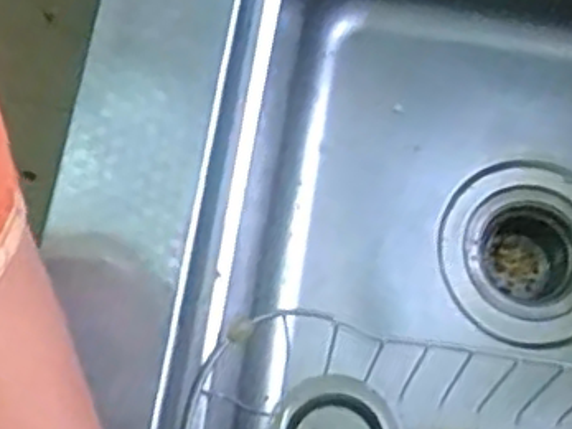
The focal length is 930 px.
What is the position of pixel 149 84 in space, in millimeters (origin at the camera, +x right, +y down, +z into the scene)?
(-80, -75, 548)

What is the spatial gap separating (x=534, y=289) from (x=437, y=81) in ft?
0.67

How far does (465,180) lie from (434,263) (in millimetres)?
75

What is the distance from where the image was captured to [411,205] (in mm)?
773

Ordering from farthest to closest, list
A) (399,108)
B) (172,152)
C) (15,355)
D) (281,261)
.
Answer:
1. (399,108)
2. (281,261)
3. (172,152)
4. (15,355)

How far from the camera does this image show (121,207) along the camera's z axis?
1.712 ft

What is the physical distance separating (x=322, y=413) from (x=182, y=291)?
13.2 cm

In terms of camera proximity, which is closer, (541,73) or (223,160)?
(223,160)

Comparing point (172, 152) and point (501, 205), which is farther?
point (501, 205)

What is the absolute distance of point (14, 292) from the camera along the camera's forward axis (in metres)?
0.29

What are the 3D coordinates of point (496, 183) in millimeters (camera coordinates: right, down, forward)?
(176, -25, 776)

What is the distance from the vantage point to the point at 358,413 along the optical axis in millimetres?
582

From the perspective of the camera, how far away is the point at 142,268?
1.692 ft

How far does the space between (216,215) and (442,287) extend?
270 millimetres

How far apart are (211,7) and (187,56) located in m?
0.04

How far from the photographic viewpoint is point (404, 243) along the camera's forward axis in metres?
0.76

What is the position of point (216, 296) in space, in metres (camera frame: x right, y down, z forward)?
(-0.040, 0.047, 0.537)

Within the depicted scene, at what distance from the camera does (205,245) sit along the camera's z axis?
1.749 ft

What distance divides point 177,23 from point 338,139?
287 millimetres

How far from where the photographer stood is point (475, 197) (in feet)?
2.53

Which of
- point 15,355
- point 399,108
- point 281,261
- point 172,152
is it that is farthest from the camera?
point 399,108

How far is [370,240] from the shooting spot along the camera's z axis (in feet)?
2.53
